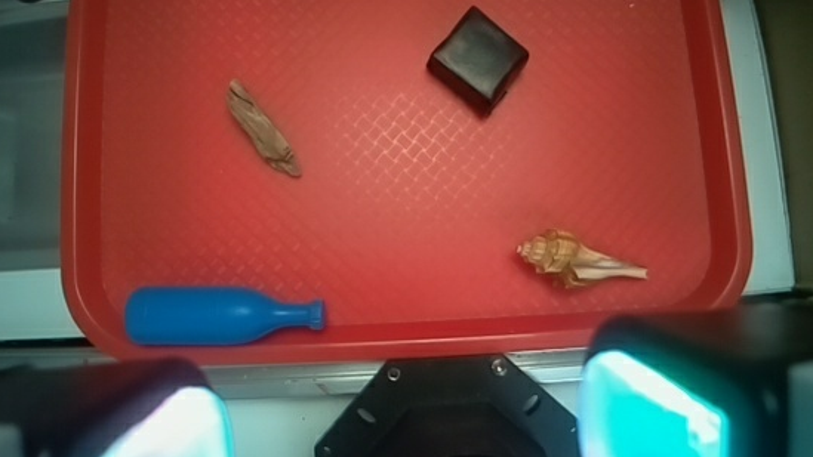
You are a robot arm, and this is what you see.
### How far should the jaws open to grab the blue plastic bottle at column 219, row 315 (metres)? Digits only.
0.033

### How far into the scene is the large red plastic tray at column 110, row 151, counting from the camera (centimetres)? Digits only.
30.7

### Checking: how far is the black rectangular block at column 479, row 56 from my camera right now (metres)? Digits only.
0.298

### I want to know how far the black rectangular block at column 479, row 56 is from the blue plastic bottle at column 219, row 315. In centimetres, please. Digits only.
21.7

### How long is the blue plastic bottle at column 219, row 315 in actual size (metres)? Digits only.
0.117

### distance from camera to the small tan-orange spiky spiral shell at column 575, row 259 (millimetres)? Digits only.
292

